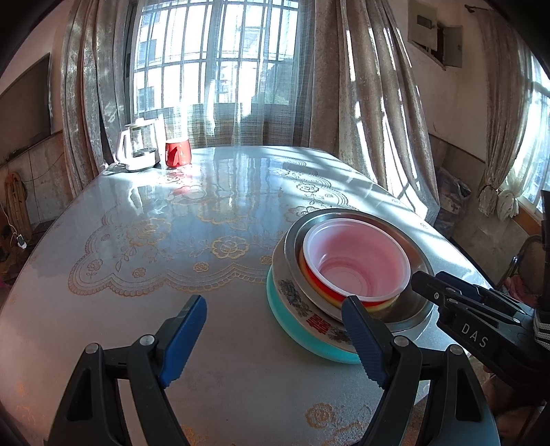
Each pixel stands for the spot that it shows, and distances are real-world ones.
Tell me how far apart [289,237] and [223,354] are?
5.41 inches

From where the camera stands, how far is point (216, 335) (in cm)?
20.1

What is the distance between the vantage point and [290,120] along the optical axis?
3.509ft

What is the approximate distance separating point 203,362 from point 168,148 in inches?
24.57

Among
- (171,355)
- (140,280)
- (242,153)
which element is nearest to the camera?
(171,355)

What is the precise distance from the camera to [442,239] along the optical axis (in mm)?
392

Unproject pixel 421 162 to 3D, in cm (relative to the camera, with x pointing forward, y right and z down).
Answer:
(109.4, 99.8, -51.8)

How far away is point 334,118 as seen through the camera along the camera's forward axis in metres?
0.961

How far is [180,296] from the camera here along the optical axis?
23.5cm

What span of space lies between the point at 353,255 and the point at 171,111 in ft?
3.745

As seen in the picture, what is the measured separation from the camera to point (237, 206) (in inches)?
16.70

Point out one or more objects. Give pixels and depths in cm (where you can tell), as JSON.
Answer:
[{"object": "steel bowl", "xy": [414, 250], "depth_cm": 22.2}, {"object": "teal plate", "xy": [282, 314]}, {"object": "lace-patterned tabletop", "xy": [155, 240]}, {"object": "red cup", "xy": [178, 154], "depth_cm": 57.1}, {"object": "flower-patterned plate", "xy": [292, 292]}, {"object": "white kettle", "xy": [136, 151], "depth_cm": 58.3}]

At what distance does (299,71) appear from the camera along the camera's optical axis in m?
0.906

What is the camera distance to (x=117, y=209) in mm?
388

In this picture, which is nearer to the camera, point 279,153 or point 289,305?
point 289,305

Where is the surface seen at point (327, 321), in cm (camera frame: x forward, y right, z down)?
(17.8, 5.0, 7.5)

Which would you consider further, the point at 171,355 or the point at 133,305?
the point at 133,305

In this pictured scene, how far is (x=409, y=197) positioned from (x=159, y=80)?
5.412 ft
